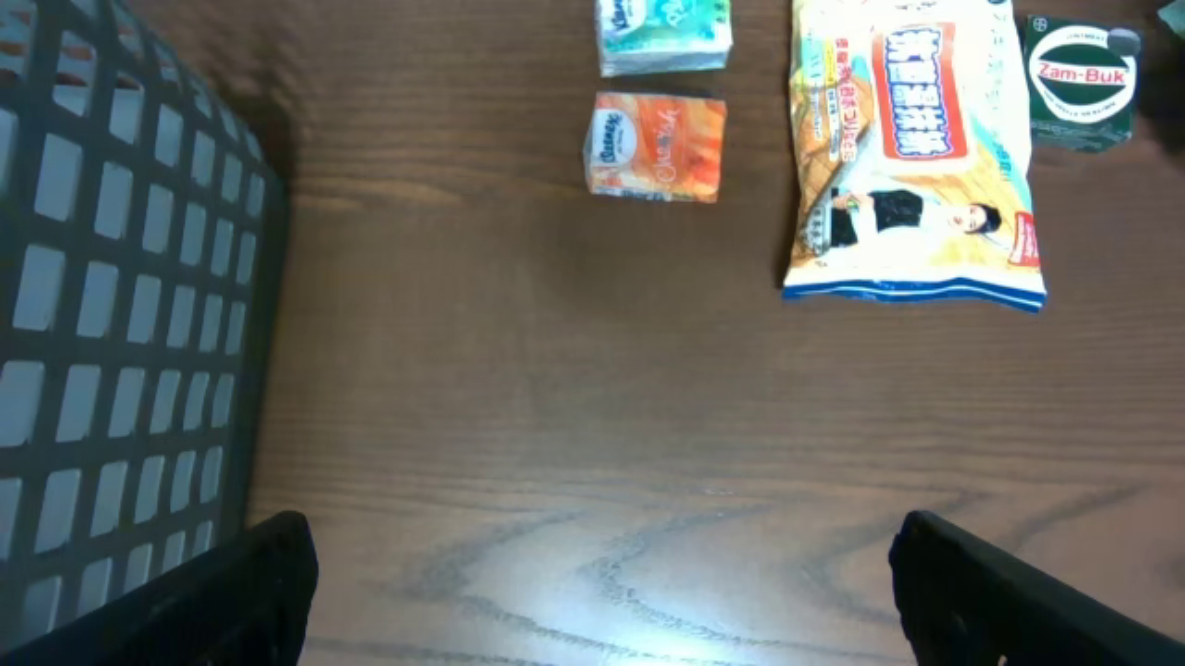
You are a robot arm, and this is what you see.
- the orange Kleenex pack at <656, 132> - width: 7.3 centimeters
